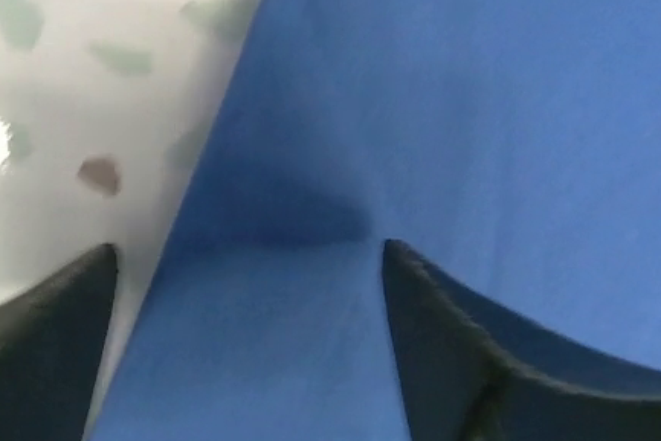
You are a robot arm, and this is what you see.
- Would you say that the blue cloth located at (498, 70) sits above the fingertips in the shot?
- Yes
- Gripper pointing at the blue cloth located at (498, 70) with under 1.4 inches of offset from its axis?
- No
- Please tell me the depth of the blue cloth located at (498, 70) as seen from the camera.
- 6.0 inches
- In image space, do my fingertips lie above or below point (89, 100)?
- Below
